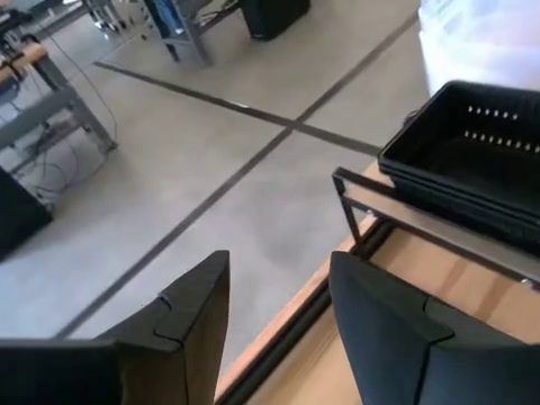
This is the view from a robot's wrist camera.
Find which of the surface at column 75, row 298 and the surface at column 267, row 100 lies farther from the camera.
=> The surface at column 267, row 100
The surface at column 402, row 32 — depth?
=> 9.0 feet
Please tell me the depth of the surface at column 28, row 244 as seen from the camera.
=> 7.9 feet
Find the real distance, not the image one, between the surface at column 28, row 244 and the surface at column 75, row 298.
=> 2.7 feet
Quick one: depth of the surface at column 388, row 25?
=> 9.5 feet
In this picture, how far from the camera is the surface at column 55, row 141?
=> 10.0 feet
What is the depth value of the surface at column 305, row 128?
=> 7.6 feet
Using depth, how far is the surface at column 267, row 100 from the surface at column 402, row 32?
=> 3.7 feet
